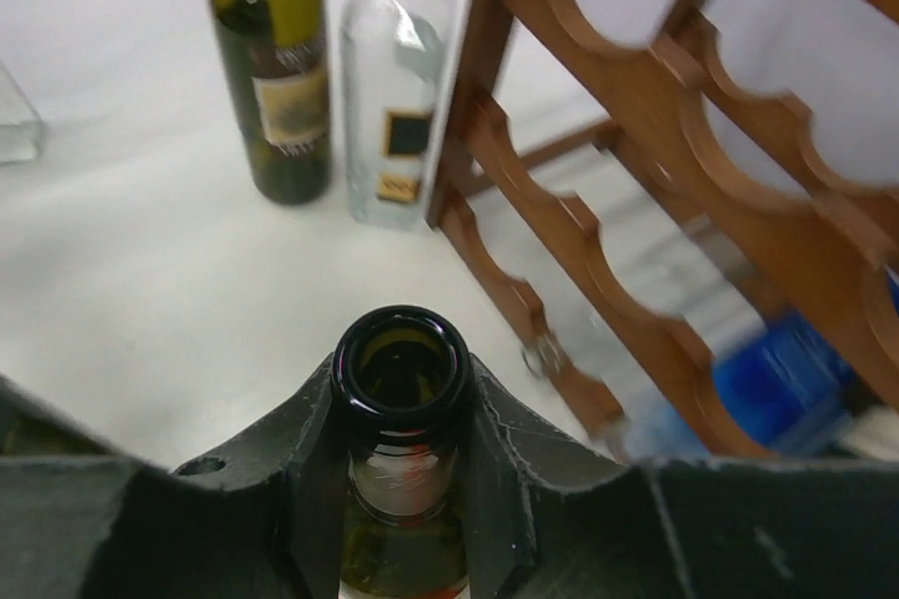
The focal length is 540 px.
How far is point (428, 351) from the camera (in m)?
0.136
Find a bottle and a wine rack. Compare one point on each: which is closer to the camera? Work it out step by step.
Bottle: at (267, 30), depth ≈ 32.7 cm
Wine rack: at (823, 246), depth ≈ 20.4 cm
Compare the depths: 20.4 < 32.7
Answer: wine rack
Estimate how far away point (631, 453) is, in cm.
33.3
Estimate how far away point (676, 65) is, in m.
0.225
